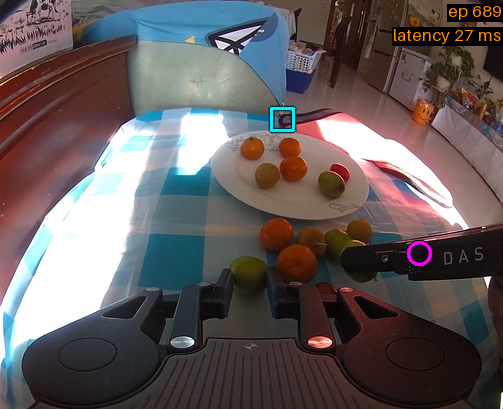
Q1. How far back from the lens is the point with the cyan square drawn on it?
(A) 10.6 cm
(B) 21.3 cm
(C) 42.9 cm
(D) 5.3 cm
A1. C

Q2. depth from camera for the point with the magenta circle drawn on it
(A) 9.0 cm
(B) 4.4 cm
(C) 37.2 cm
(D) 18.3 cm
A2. A

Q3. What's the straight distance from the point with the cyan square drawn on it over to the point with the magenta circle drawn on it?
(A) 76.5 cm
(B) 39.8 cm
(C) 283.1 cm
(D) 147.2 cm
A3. B

